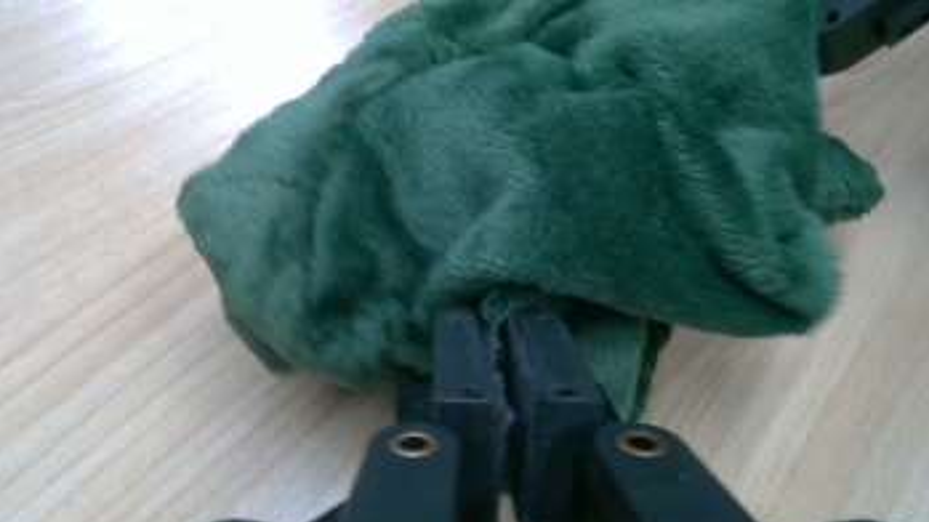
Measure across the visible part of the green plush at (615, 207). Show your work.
Real size ≈ 16.8 cm
Opposite edges: (182, 207), (866, 207)
Size in the image = 866 - 182 = 684 px
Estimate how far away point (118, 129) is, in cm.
20.3
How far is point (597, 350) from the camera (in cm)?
10.6
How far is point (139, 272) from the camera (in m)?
0.170
